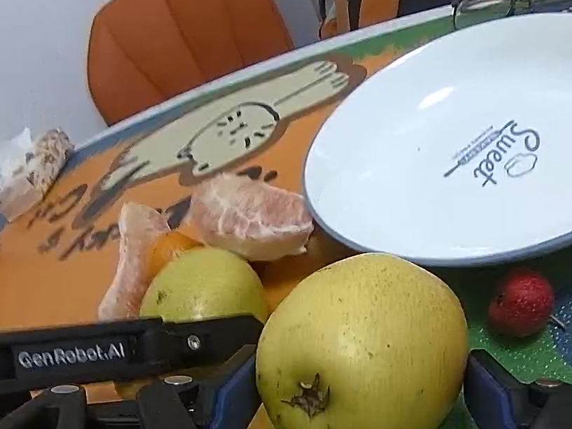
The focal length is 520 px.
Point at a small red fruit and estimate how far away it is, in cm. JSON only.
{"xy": [520, 311], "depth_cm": 18.5}
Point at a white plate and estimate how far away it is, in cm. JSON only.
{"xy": [505, 140], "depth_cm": 28.1}
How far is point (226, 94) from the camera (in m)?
0.564
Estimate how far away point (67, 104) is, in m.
1.003
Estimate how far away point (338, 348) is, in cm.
11.7
